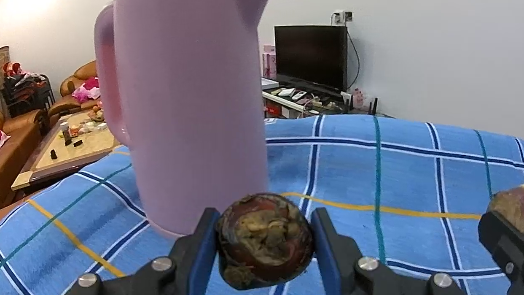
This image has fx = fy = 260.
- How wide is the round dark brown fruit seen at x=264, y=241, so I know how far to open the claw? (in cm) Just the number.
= 4.0
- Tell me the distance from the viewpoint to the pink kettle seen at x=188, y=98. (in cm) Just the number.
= 17.2
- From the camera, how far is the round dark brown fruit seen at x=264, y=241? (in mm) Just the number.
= 96
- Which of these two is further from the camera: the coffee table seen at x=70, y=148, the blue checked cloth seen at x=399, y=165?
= coffee table
